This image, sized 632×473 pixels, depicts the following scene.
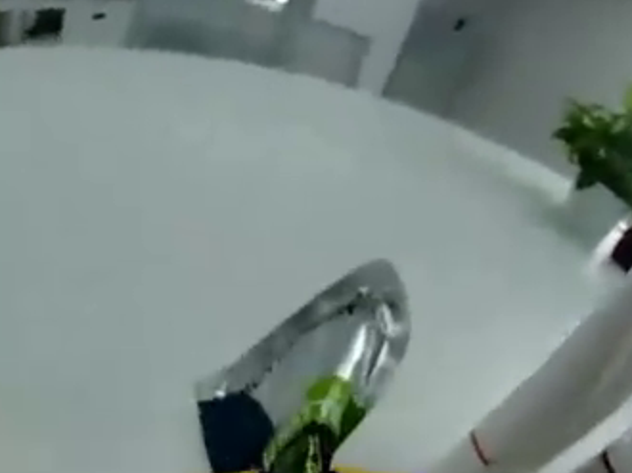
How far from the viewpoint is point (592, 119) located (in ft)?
2.441

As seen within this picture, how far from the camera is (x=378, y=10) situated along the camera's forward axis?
2345mm

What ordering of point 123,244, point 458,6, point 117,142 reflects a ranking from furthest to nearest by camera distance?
point 458,6 → point 117,142 → point 123,244

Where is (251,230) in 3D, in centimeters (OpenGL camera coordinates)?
(-5.2, 0.5, -32.8)

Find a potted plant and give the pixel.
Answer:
[621,163]

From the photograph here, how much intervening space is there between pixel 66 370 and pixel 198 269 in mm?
117

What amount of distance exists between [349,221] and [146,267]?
0.685 ft

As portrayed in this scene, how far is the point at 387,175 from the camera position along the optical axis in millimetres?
550

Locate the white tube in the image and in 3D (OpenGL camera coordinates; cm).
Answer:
(579, 380), at (11.5, -5.6, -14.0)

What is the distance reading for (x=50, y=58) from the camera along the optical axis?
62.0 centimetres

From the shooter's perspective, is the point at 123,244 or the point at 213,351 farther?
the point at 123,244

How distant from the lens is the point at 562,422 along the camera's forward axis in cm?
15.5

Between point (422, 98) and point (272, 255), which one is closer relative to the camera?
point (272, 255)

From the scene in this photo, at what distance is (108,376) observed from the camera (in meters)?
0.179

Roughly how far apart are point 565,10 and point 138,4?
2493 millimetres

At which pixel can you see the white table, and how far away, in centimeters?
[112,192], 31.0 centimeters

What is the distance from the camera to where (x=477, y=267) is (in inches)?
16.73

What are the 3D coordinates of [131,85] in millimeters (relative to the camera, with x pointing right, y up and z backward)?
(-280, 247, -559)

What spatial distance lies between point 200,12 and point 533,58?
2.219 m

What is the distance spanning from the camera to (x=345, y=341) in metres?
0.141
